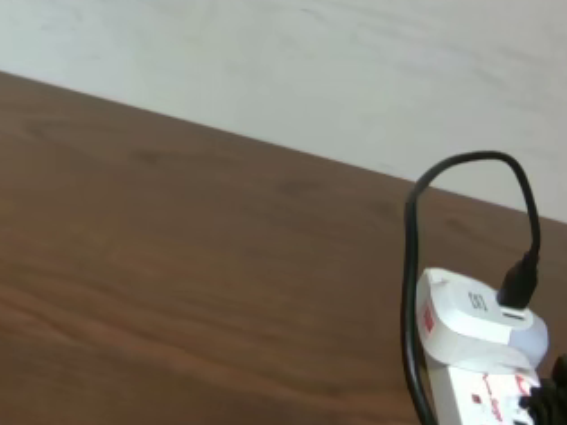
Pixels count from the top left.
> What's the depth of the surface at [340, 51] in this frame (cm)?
around 57.7 centimetres
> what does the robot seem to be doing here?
it seems to be handling a cable plugged into a small white device.
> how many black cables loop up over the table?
just one
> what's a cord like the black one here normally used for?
it's normally used to carry power or data between devices.
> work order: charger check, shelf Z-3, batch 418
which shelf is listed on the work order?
the work order lists shelf Z-3.
